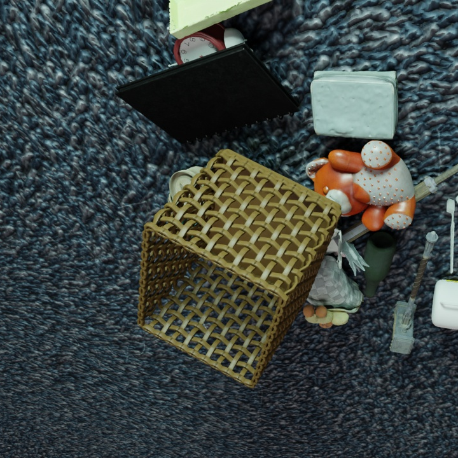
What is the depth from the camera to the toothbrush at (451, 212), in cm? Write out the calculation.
Edge pixels: (450, 198), (450, 273)
Actual size across the view ≈ 12.3 cm
Size in the image = 273 - 198 = 75 px
Focal length ≈ 580 px
Depth = focal length · actual size / size in the image = 580 · 12.3 / 75 = 95.1 cm
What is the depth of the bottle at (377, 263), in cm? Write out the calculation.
Edge pixels: (386, 230), (365, 296)
Actual size across the view ≈ 13.4 cm
Size in the image = √((386 - 365)² + (296 - 230)²) = 69 px
Depth = focal length · actual size / size in the image = 580 · 13.4 / 69 = 112.6 cm
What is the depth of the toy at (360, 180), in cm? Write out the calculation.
Edge pixels: (307, 174), (411, 175)
Actual size across the view ≈ 17.2 cm
Size in the image = √((411 - 307)² + (175 - 174)²) = 104 px
Depth = focal length · actual size / size in the image = 580 · 17.2 / 104 = 95.9 cm
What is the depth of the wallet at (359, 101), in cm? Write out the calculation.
Edge pixels: (311, 105), (397, 105)
Actual size across the view ≈ 13.0 cm
Size in the image = 397 - 311 = 86 px
Depth = focal length · actual size / size in the image = 580 · 13.0 / 86 = 87.7 cm
